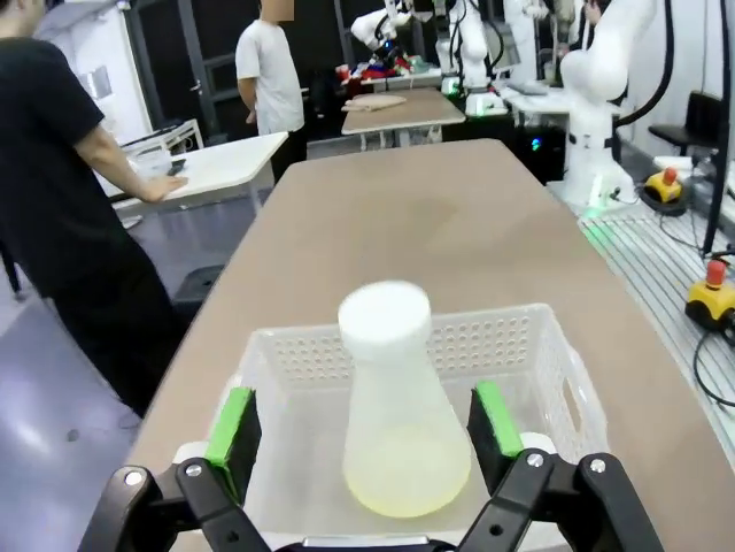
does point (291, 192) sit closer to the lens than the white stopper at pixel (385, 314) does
no
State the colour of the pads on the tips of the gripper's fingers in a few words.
bright green and black
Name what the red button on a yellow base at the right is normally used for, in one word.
stopping
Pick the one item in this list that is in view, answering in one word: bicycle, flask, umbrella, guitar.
flask
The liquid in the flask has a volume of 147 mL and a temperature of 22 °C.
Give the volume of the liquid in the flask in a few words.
147 mL
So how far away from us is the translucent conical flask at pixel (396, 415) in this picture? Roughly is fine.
23cm
